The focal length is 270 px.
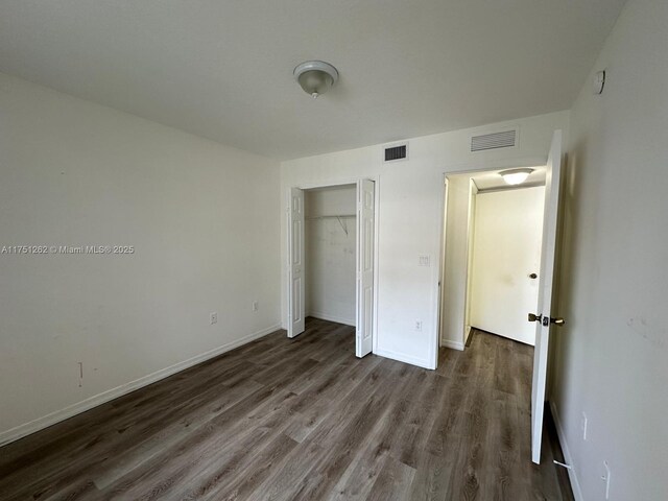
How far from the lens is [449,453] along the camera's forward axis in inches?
70.0

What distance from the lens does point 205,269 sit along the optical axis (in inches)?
119

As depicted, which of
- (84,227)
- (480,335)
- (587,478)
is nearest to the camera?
(587,478)

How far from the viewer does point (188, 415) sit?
7.00 feet

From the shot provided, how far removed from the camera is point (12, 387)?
184cm

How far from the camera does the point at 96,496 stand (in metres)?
1.48

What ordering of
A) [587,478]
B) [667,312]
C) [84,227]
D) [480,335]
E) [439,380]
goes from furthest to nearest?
[480,335]
[439,380]
[84,227]
[587,478]
[667,312]

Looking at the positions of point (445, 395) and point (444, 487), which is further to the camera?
point (445, 395)

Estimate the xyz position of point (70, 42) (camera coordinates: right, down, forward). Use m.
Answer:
(-1.46, -1.15, 1.47)

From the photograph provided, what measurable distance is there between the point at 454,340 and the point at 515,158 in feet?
7.49

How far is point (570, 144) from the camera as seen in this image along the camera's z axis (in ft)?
6.77

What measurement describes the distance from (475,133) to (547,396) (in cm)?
248

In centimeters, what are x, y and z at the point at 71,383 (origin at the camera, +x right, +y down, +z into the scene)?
(-207, 105, 210)

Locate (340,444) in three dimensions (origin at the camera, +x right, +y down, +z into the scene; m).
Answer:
(0.05, 1.35, 1.86)

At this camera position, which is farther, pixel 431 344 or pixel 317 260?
pixel 317 260

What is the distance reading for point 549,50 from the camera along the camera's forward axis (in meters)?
1.49

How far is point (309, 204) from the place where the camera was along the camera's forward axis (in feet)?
14.9

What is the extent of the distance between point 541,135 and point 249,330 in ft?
12.4

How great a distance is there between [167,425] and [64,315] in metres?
1.16

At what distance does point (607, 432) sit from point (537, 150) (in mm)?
2091

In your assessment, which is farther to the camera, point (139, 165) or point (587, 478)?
point (139, 165)

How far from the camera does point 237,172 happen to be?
330cm

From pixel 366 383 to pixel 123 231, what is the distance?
2.65m
